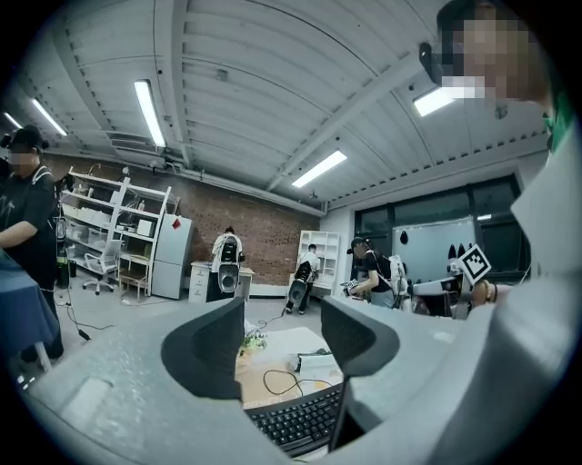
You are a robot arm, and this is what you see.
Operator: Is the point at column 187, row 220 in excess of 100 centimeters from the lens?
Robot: Yes.
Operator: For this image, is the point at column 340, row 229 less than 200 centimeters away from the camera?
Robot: No.
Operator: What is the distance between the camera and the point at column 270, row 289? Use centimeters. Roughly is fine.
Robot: 338 centimeters.
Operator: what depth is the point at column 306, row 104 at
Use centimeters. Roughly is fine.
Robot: 131 centimeters.
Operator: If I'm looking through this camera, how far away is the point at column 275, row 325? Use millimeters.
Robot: 1995 millimeters.
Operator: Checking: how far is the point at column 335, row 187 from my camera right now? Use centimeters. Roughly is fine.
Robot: 318 centimeters.
